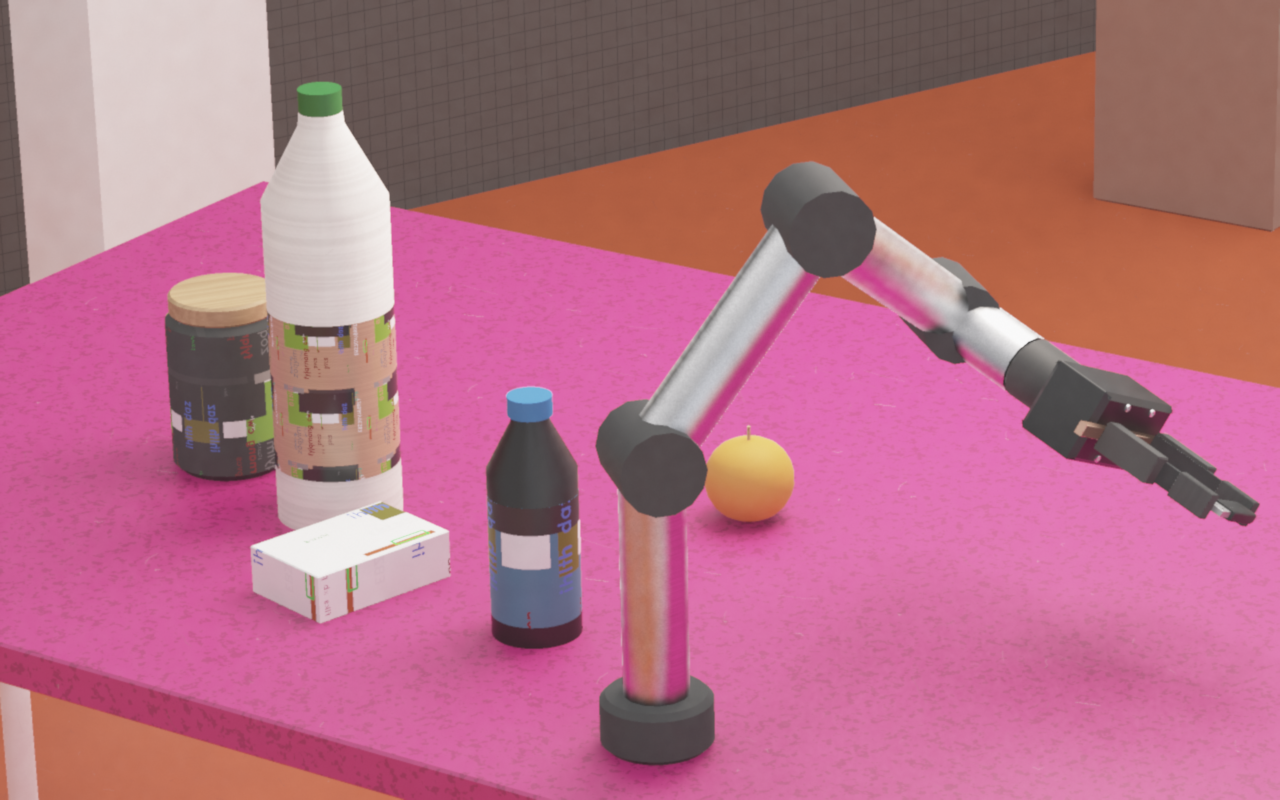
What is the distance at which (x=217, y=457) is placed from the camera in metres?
3.171

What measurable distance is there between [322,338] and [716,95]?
10.630 ft

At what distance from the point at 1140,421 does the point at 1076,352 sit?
0.518m

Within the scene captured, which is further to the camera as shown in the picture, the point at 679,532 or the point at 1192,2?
the point at 1192,2

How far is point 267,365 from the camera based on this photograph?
3161mm

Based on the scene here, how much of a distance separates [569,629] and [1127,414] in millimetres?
390

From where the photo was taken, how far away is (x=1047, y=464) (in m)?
3.179

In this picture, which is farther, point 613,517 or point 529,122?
point 529,122

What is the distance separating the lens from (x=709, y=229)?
589.5 cm

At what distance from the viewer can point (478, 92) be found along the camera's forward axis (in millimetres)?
6007

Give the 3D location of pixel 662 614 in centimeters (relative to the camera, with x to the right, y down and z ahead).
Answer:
(1.4, 13.1, 271.4)

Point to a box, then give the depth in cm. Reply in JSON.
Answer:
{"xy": [350, 562], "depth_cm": 295.6}

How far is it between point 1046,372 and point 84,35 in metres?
1.878

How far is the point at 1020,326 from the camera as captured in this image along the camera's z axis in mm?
2909

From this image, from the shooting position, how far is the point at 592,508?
10.243ft

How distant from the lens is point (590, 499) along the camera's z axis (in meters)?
3.137

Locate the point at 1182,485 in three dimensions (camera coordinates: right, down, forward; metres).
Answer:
(0.342, 0.054, 2.800)
